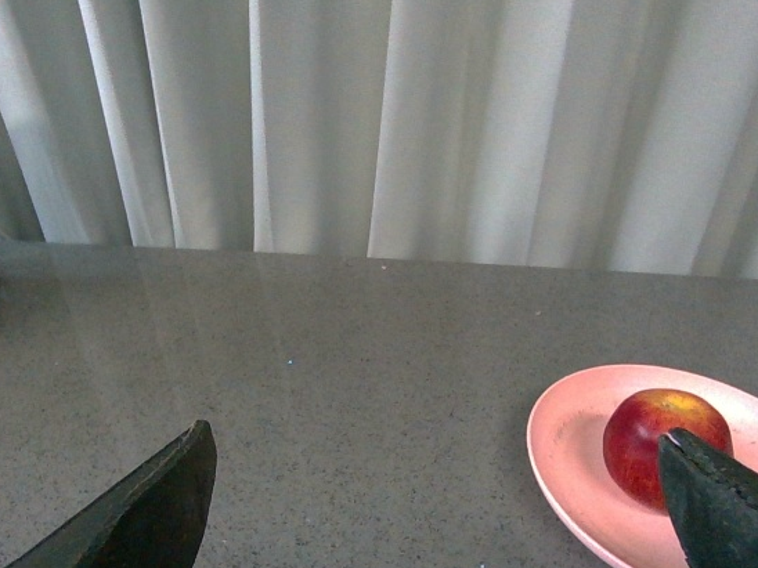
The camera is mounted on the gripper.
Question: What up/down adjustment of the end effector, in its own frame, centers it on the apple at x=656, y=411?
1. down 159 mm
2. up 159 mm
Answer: 1

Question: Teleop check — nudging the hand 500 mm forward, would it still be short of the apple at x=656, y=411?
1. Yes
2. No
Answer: 2

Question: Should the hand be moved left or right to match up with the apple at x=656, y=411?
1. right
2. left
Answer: 1

